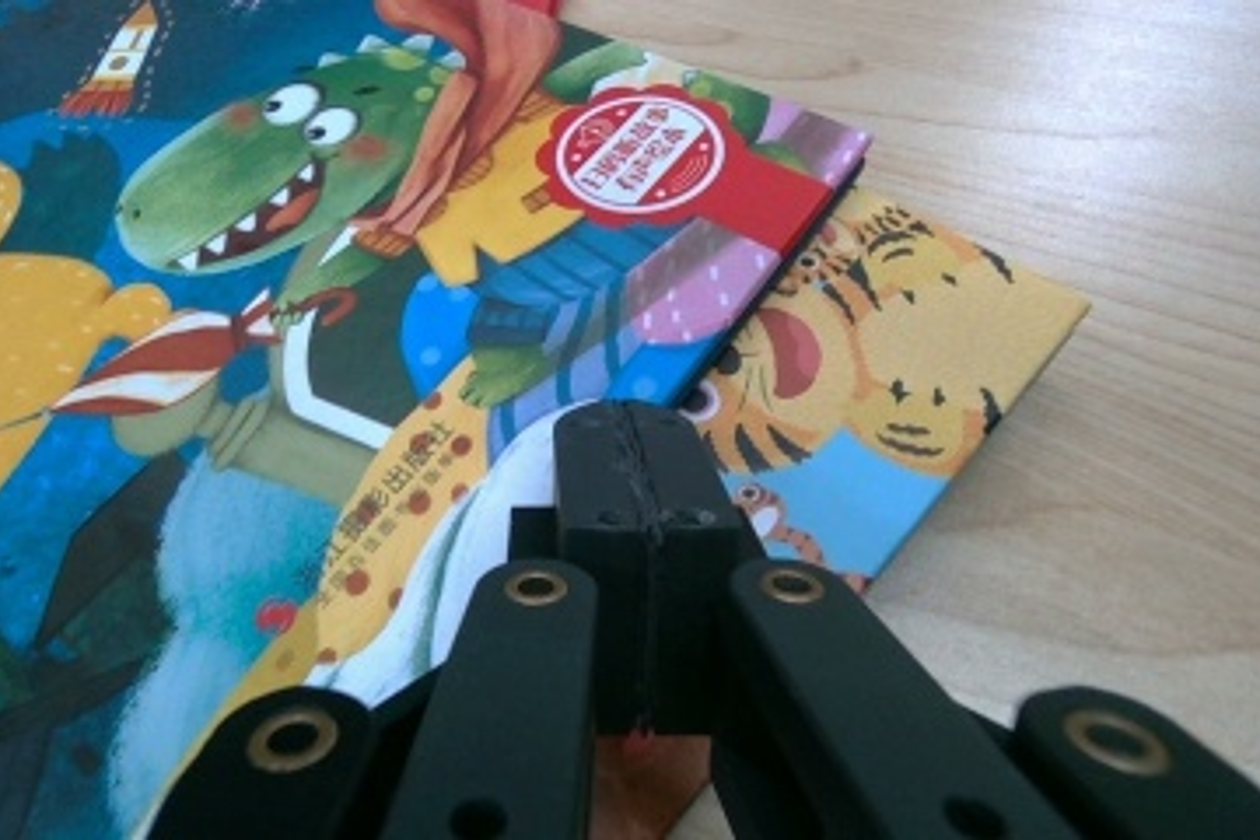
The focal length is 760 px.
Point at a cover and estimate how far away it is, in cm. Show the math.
Position in the image: (894, 344)
Edge pixels: (765, 297), (968, 457)
Size in the image = √((968 − 765)² + (457 − 297)²) = 258 px
Physical size ≈ 4.1 cm
Distance = focal length × physical size ÷ size in the image = 760 × 4.1 ÷ 258 = 12.1 cm
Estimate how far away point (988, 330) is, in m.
0.122
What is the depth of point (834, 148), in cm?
13.6
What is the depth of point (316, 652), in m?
0.103
